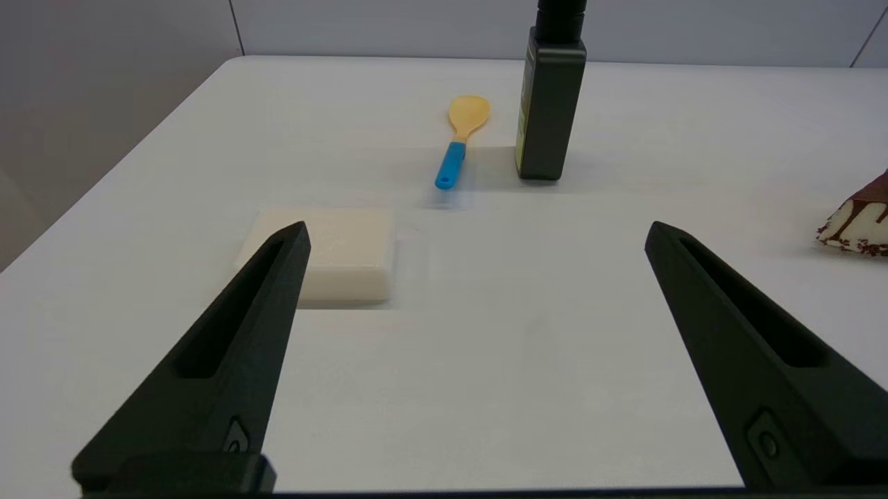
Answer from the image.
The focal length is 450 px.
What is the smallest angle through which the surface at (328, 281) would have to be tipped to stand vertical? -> 10 deg
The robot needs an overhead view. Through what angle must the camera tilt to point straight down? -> 50 deg
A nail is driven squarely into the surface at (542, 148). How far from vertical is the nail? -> 89 deg
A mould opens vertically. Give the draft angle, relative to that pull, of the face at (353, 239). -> 89 deg
